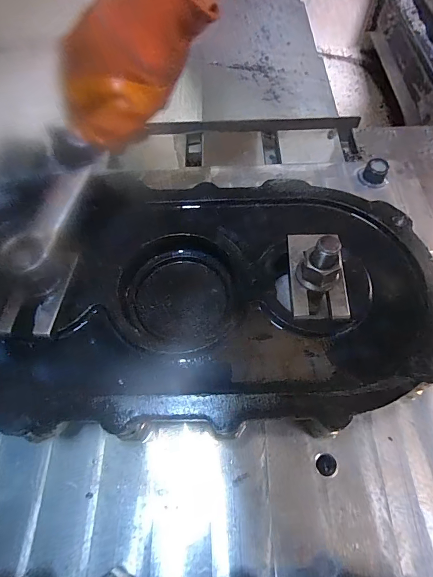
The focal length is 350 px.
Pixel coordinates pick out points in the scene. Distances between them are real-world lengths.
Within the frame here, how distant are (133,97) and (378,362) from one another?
0.25m

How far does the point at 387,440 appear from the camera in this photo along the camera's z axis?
256mm

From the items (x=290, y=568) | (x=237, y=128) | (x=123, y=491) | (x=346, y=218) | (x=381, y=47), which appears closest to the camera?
(x=290, y=568)

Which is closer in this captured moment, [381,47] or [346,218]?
[346,218]

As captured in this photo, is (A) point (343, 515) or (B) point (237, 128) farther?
(B) point (237, 128)

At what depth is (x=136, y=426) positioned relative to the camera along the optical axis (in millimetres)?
236

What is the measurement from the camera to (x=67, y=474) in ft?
0.84

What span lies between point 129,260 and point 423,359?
0.23 metres

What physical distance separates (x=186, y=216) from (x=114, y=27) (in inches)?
5.54

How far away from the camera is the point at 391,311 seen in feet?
0.88

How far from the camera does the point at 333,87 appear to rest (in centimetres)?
118.3

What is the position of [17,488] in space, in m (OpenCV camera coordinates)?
(-0.140, 0.141, 0.247)

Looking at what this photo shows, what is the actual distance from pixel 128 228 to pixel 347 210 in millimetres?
191

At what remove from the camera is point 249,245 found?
1.002 feet

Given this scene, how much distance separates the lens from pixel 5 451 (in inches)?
10.00

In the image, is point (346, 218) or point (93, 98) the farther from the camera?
point (346, 218)

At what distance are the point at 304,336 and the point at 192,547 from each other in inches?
6.26

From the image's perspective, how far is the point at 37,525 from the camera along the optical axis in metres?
0.24

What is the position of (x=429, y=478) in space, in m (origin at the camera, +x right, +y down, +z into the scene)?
(0.148, 0.132, 0.244)

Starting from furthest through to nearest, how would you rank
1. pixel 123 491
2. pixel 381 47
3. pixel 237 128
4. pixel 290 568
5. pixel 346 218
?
pixel 381 47, pixel 237 128, pixel 346 218, pixel 123 491, pixel 290 568

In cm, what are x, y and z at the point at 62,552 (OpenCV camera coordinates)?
(-10.1, 17.3, 23.1)

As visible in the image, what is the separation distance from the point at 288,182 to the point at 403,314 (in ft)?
0.49

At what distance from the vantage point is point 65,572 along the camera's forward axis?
0.22 meters
